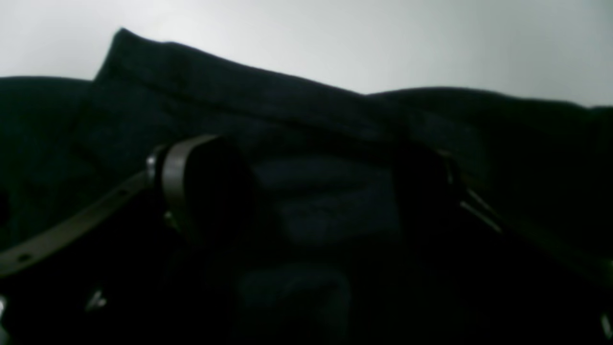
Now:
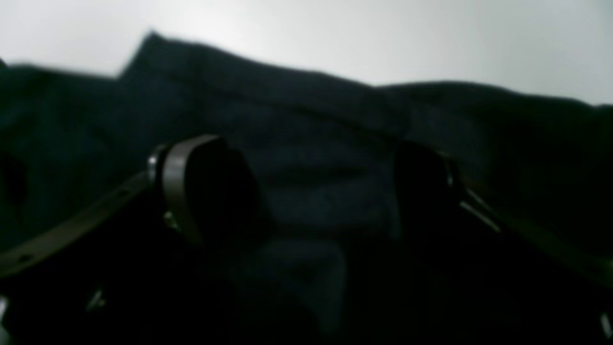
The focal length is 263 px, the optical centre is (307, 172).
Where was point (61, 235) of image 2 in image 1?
on the gripper
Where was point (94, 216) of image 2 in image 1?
on the gripper
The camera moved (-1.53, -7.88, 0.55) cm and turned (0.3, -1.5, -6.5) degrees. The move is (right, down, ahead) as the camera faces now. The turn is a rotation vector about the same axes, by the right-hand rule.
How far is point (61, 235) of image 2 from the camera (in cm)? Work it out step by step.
Same point in image 1: it moves with the camera, so can't triangulate
Estimated depth ≈ 5.2 cm
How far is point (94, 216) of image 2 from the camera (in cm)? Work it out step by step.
Same point in image 1: it moves with the camera, so can't triangulate
Estimated depth ≈ 5.8 cm
